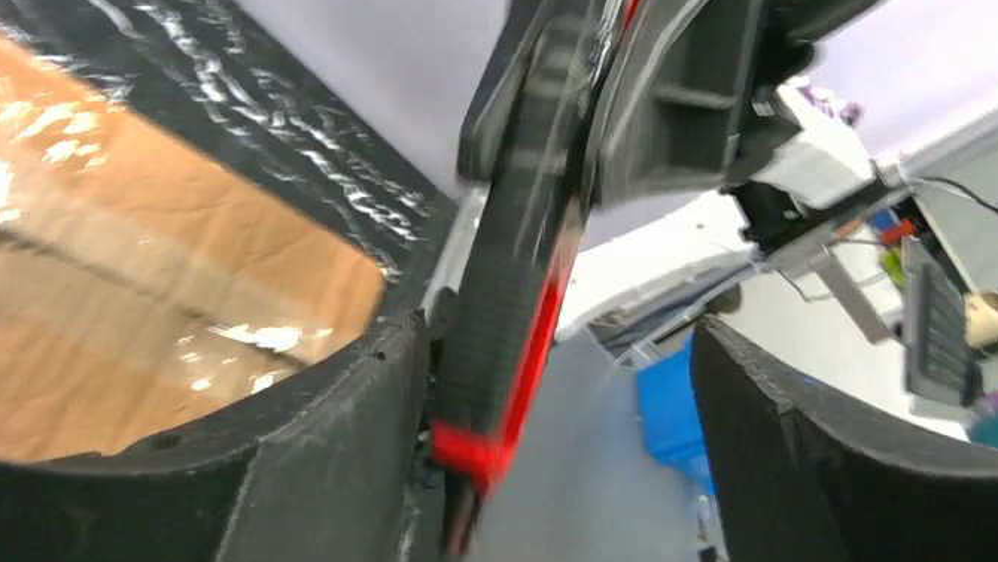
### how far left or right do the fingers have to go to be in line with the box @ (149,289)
15.3cm to the left.

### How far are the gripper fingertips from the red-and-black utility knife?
About 3.5cm.

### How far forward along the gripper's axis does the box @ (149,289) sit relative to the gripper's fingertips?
About 5.8cm.

